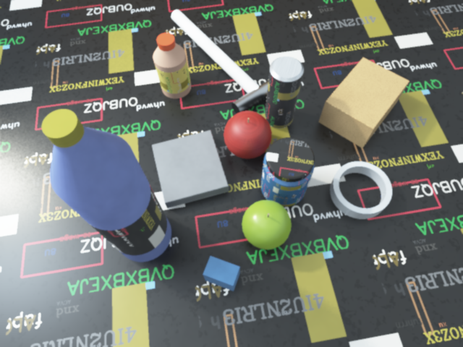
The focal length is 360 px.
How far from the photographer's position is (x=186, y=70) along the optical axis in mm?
670

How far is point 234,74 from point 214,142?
0.527ft

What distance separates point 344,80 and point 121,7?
21.12 inches

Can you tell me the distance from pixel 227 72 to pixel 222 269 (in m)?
0.396

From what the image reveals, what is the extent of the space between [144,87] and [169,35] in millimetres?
141

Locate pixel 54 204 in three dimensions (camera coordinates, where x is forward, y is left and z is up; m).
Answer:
(0.615, 0.299, -0.052)

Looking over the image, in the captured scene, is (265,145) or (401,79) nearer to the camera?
(265,145)

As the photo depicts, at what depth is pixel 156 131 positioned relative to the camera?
67.8 centimetres

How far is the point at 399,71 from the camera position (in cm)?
73.2

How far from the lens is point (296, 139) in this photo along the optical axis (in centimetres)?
54.0

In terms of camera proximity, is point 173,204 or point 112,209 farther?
point 173,204

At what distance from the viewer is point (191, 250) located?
574mm

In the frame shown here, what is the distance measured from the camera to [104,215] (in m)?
0.387

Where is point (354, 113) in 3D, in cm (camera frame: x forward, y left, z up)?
(61.3, -20.8, 10.2)

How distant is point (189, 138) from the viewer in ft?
2.107

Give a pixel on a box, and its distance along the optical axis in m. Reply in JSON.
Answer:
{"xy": [362, 101], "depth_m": 0.624}

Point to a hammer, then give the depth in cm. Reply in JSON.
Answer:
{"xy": [226, 64], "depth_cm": 72.0}

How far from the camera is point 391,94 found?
630 mm

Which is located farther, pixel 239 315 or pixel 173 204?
pixel 173 204
